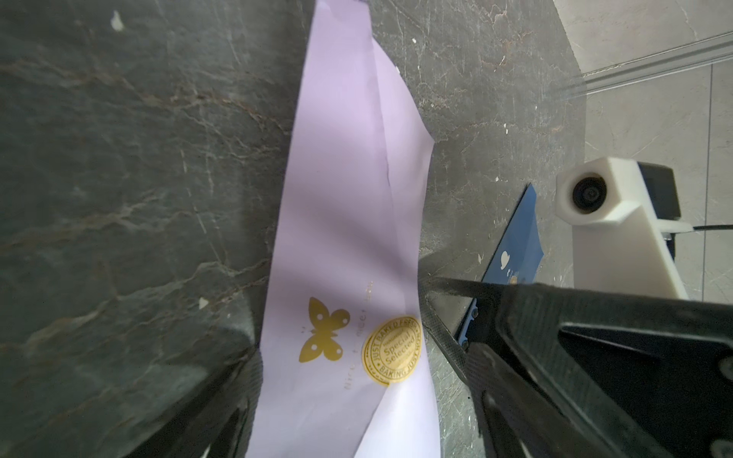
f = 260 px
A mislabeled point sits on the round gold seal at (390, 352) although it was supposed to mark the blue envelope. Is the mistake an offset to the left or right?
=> left
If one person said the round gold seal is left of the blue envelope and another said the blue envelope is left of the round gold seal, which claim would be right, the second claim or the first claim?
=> the first claim
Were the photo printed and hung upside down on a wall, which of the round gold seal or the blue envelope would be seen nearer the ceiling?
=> the round gold seal
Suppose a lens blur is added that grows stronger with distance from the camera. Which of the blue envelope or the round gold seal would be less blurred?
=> the round gold seal
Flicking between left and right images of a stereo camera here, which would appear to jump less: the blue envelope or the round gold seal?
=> the blue envelope
